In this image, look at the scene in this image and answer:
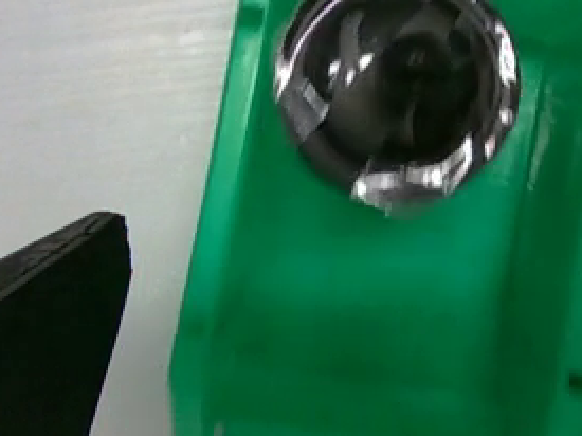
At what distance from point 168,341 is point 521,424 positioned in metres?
0.13

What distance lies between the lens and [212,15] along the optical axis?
1.033 feet

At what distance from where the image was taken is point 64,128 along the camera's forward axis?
0.32m

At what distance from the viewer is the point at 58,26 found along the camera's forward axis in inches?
12.49

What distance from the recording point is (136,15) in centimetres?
31.6

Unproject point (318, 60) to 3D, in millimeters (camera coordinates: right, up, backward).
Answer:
(7, 39, -202)

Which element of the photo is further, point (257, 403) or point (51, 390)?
point (257, 403)

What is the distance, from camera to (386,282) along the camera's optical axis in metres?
0.32

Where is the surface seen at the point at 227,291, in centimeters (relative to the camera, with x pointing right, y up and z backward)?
(-1.8, -2.1, -24.9)

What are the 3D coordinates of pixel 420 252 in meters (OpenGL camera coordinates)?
(0.049, -0.013, -0.315)

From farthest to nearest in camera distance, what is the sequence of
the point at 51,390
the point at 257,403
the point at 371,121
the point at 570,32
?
1. the point at 257,403
2. the point at 570,32
3. the point at 371,121
4. the point at 51,390

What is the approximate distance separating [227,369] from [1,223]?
0.10 metres

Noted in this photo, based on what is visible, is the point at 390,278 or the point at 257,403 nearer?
the point at 257,403

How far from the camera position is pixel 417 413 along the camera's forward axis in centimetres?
30.3

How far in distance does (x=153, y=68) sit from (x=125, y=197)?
1.95 inches

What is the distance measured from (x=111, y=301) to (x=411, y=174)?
0.09 metres

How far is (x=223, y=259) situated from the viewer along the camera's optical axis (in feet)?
0.79

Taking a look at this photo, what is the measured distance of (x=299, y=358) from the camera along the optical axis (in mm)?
318

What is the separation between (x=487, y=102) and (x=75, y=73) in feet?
0.58

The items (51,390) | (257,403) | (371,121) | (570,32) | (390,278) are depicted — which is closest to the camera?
(51,390)

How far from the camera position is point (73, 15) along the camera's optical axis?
317 millimetres

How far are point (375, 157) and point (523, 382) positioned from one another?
0.11 meters

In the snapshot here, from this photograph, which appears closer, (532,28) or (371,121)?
(371,121)
